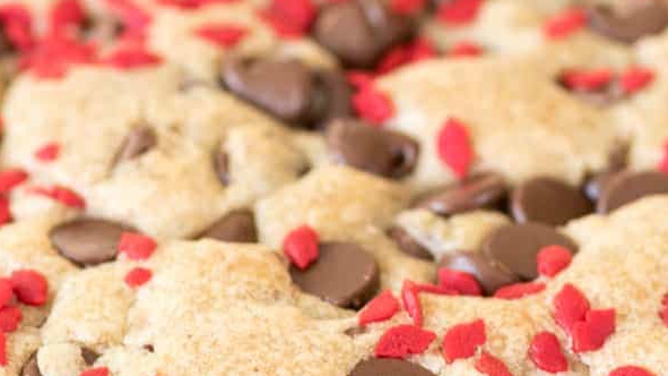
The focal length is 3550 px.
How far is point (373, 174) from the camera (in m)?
0.393
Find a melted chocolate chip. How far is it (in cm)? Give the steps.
Pixel: (288, 90)
Opposite edges: (220, 71), (349, 105)
Size in pixels = √((349 − 220)² + (105 − 71)²) = 133 px
Actual size ≈ 1.5 cm
Depth = focal length × actual size / size in pixels = 3550 × 1.5 / 133 = 40.0 cm
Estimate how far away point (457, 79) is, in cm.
40.2
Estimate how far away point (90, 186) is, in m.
0.391
